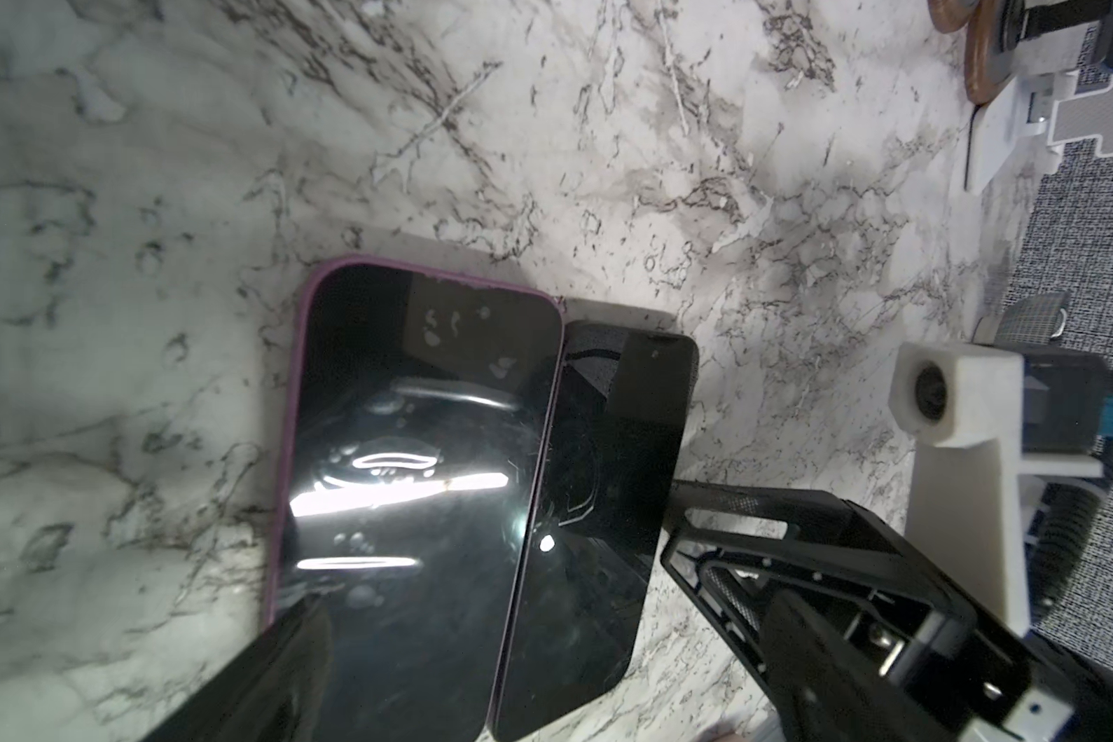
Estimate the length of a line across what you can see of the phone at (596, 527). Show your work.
Actual span ~ 14.5 cm
Edge pixels: (559, 717), (635, 330)
Span in the image = sqrt((635 - 559)**2 + (717 - 330)**2) = 394 px
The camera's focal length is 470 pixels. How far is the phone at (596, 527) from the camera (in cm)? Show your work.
Distance from the camera = focal length * actual span / span in the image = 470 * 14.5 / 394 = 17.3 cm
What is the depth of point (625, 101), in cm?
15.1
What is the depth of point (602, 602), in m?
0.185
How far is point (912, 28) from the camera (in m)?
0.266
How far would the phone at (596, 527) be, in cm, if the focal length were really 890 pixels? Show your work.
Distance from the camera = focal length * actual span / span in the image = 890 * 14.5 / 394 = 32.8 cm
